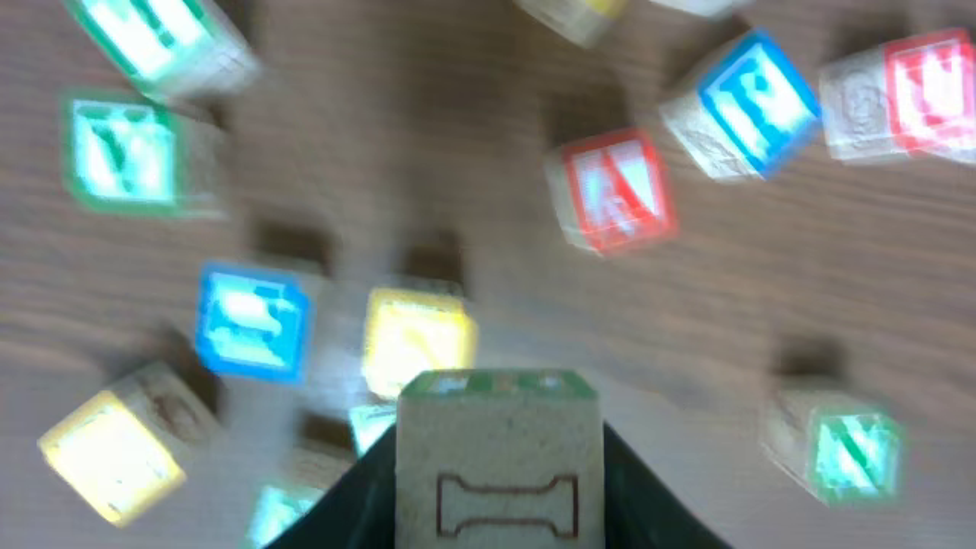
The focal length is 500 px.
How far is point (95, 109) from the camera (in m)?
0.142
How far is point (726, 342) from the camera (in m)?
0.200
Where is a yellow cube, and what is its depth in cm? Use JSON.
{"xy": [421, 328], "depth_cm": 15.8}
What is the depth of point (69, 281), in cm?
17.7
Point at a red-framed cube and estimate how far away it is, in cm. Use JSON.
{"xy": [604, 170], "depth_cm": 15.5}
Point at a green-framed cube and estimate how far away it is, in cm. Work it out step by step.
Location: (144, 170)
Endpoints: (143, 99), (143, 215)
Size in the image = 215 - 99 = 116 px
True size: about 3.4 cm
Depth = focal length * true size / size in the image = 500 * 3.4 / 116 = 14.7 cm
